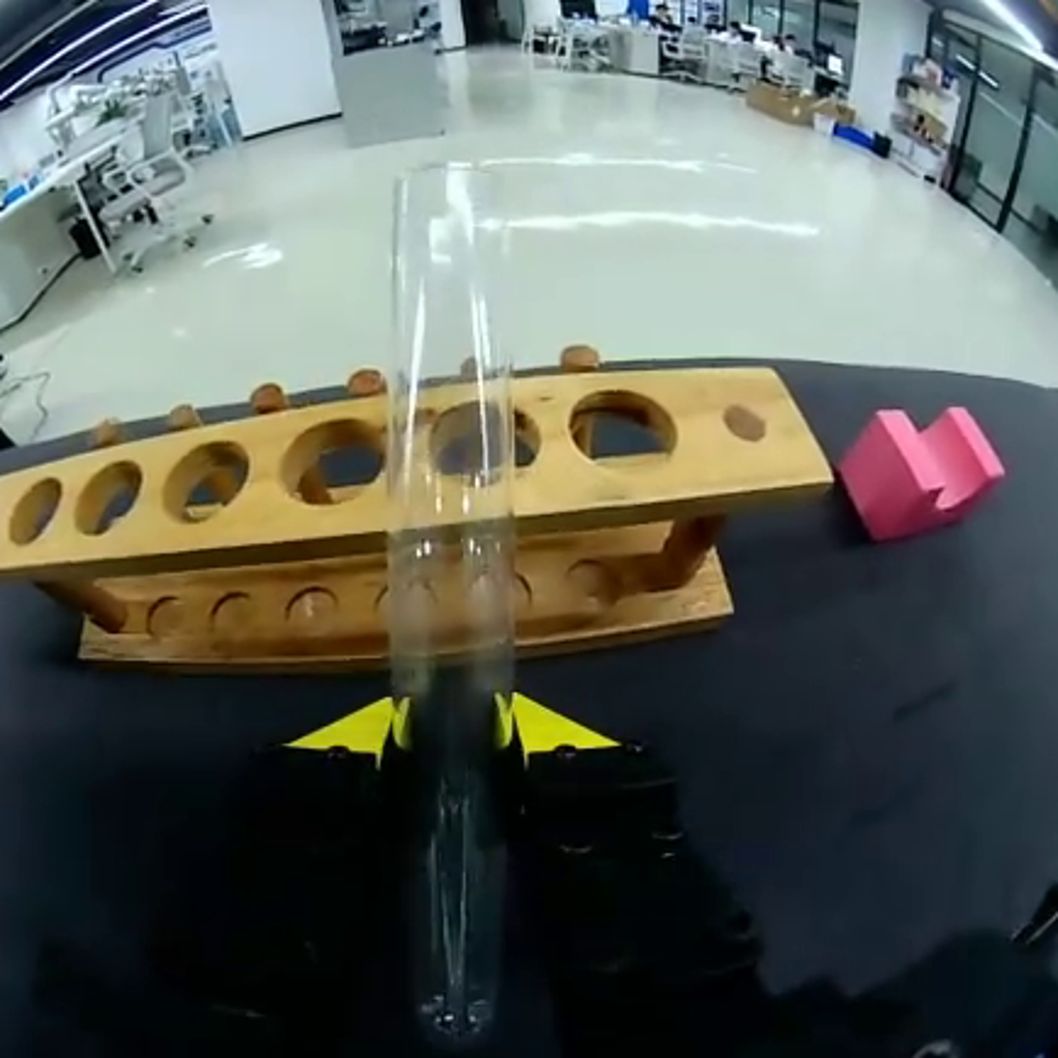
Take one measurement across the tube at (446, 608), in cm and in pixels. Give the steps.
Real size ≈ 2.2 cm
Edge pixels: (388, 608), (513, 608)
Size in the image = 513 - 388 = 125 px
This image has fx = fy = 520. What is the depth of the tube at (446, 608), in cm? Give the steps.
Depth = focal length * real size / size in the image = 520 * 2.2 / 125 = 9.2 cm
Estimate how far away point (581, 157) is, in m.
2.370
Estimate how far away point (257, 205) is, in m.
2.354
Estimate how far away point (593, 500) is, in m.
0.092
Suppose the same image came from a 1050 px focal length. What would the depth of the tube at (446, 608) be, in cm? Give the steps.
Depth = focal length * real size / size in the image = 1050 * 2.2 / 125 = 18.5 cm
